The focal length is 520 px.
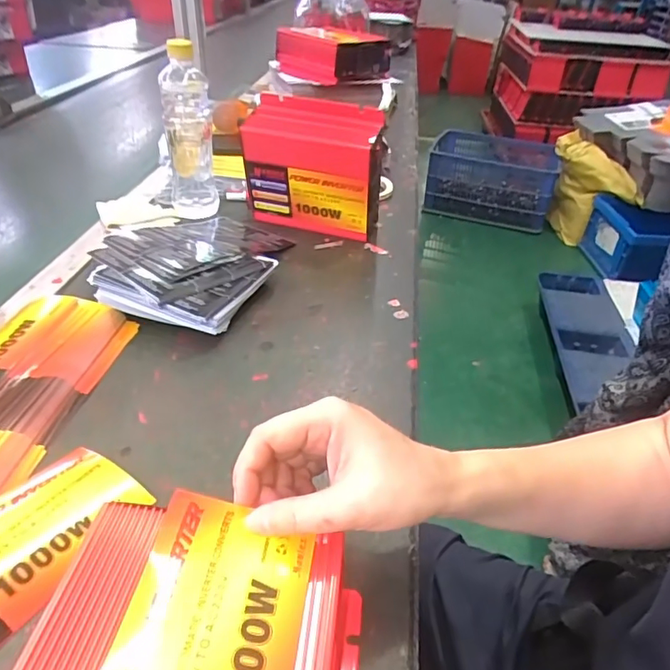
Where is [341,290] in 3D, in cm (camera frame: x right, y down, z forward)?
(0.7, -5.1, 60.0)

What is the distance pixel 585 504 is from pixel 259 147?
50.7 cm

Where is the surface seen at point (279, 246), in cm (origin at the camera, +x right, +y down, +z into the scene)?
(-7.1, -11.4, 66.5)

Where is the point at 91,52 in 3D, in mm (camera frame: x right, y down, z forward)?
(-798, -927, 1702)

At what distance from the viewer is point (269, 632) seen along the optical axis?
24.5cm

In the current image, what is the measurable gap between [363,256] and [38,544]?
46.5cm

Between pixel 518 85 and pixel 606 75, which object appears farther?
pixel 518 85

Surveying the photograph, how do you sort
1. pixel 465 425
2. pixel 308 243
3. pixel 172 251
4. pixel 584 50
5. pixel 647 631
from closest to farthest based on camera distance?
pixel 647 631
pixel 172 251
pixel 308 243
pixel 465 425
pixel 584 50

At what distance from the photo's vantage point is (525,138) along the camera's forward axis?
99.45 inches

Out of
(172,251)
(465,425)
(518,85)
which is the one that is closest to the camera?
(172,251)

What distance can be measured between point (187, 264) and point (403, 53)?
1.40m

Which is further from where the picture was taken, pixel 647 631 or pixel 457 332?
pixel 457 332

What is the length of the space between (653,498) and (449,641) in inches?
9.58

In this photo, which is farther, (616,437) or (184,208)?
(184,208)

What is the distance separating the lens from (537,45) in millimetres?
2287

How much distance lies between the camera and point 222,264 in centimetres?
56.1

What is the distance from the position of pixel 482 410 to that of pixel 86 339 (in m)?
1.20

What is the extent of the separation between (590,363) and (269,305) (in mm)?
1142

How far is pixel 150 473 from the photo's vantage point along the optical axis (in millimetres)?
393

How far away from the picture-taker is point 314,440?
11.24 inches

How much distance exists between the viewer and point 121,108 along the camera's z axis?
1.04m

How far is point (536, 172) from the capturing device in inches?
86.90

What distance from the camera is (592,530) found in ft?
1.11
